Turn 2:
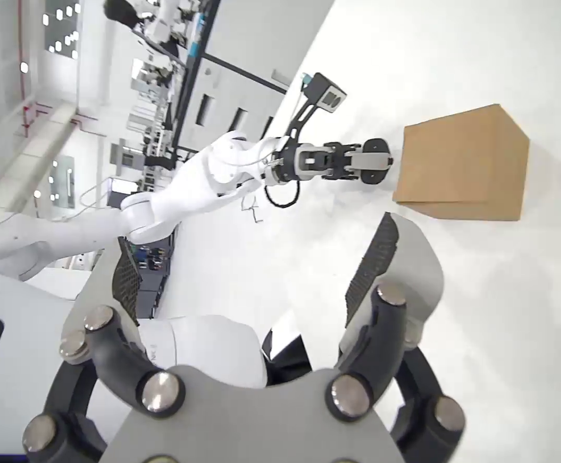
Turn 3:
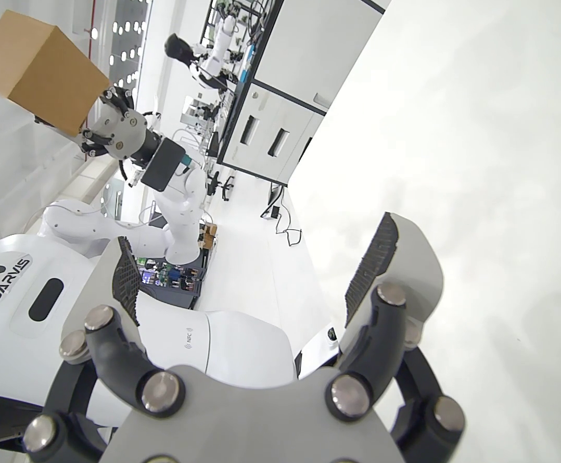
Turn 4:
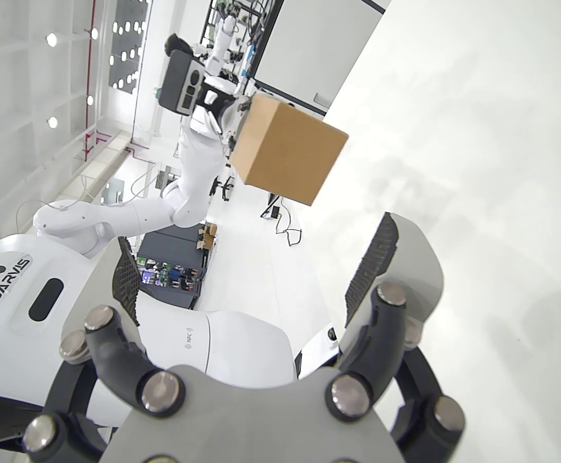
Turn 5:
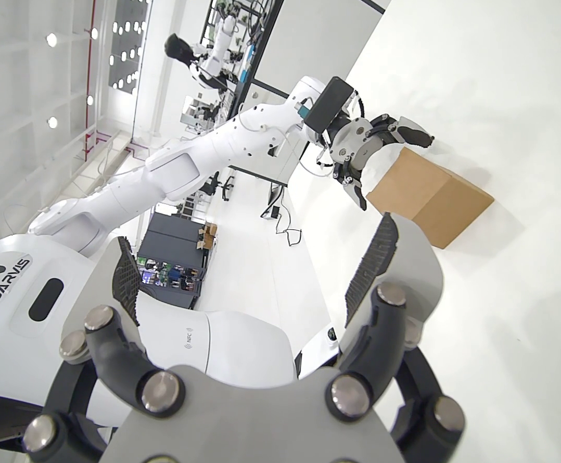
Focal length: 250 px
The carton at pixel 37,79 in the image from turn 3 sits 8.0 in from the camera.
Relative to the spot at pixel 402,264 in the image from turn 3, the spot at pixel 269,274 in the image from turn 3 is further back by 90.2 in.
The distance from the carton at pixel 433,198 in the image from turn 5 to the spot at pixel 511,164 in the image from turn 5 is 4.2 in.
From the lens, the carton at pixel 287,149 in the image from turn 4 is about 9.3 in away.
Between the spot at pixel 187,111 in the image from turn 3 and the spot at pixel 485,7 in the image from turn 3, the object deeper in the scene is the spot at pixel 187,111 in the image from turn 3.
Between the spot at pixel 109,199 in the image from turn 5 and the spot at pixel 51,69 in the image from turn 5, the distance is 232.4 in.
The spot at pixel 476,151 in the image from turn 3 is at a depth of 12.4 in.
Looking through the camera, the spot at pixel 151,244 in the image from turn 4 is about 167.9 in away.
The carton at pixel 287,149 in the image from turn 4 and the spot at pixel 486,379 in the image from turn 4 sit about 12.0 in from each other.
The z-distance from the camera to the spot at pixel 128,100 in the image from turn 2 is 208.6 in.
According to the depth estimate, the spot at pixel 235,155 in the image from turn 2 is 15.6 in from the camera.
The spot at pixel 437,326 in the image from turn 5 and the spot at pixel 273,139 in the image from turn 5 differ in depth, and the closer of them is the spot at pixel 437,326 in the image from turn 5.
